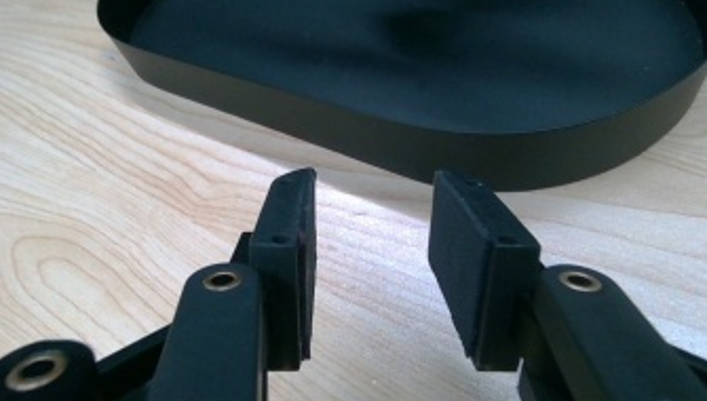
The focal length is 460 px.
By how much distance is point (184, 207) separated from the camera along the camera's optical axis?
7.19 inches

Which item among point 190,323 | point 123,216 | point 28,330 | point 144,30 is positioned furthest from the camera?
point 144,30

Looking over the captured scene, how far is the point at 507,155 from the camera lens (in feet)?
0.46

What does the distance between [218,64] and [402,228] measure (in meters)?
0.14

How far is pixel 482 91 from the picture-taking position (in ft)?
0.60

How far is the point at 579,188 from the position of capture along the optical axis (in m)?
0.15

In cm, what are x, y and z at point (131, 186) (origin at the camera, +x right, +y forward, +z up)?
(-9.7, 19.6, 0.6)

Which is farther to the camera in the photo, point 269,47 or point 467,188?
point 269,47

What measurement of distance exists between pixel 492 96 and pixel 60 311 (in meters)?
0.18

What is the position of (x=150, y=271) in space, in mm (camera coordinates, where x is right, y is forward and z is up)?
(-76, 169, -26)

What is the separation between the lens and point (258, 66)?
0.22 metres

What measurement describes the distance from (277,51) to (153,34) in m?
0.09

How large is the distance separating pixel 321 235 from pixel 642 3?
164 mm

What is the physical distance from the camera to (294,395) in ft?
0.44

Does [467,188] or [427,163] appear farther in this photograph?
[427,163]

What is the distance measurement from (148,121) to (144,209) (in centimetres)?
5.5

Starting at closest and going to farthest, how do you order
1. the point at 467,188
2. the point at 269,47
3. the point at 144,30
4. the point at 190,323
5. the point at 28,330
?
the point at 190,323
the point at 467,188
the point at 28,330
the point at 269,47
the point at 144,30

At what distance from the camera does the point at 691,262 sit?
0.436ft

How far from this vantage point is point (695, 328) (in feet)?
0.41

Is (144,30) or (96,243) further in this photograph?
(144,30)

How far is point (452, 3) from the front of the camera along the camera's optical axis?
0.22m

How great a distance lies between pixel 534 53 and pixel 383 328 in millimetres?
127

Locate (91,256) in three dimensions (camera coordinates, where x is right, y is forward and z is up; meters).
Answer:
(-0.104, 0.178, -0.022)
